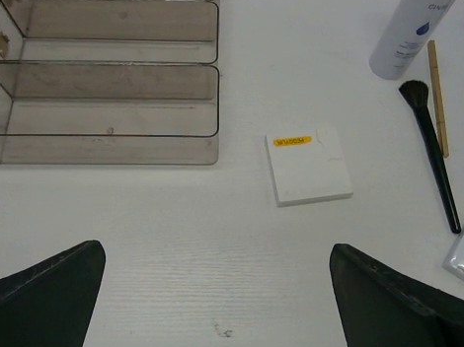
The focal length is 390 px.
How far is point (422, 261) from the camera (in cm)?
36.5
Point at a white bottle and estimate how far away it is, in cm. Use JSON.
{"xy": [418, 18], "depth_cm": 35.2}
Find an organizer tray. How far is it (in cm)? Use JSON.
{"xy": [97, 111], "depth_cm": 40.7}
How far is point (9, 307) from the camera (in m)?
0.087
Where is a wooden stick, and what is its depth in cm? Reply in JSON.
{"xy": [437, 97], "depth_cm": 42.2}
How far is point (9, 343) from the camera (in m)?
0.088
